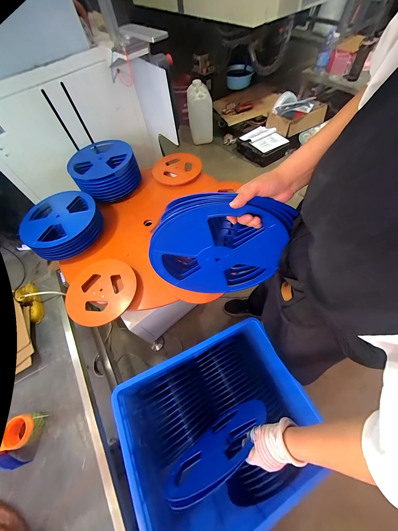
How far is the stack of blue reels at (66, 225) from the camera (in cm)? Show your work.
Edge pixels: (19, 226), (103, 226)
Actual size ≈ 37.6 cm
Size in the image = 103 - 19 = 84 px
Focal length ≈ 210 px
Distance = focal length * actual size / size in the image = 210 * 37.6 / 84 = 94.0 cm
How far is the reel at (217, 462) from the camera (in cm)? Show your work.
Edge pixels: (168, 503), (265, 407)
Actual size ≈ 36.8 cm
Size in the image = sqrt((265 - 168)^2 + (503 - 407)^2) = 136 px
Distance = focal length * actual size / size in the image = 210 * 36.8 / 136 = 56.8 cm
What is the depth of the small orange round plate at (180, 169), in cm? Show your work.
Edge pixels: (152, 175), (202, 164)
Actual size ≈ 28.2 cm
Size in the image = sqrt((202 - 152)^2 + (175 - 164)^2) = 51 px
Distance = focal length * actual size / size in the image = 210 * 28.2 / 51 = 116.1 cm
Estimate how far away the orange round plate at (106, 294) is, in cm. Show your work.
Edge pixels: (66, 293), (135, 293)
Actual size ≈ 26.9 cm
Size in the image = 135 - 66 = 69 px
Distance = focal length * actual size / size in the image = 210 * 26.9 / 69 = 81.9 cm
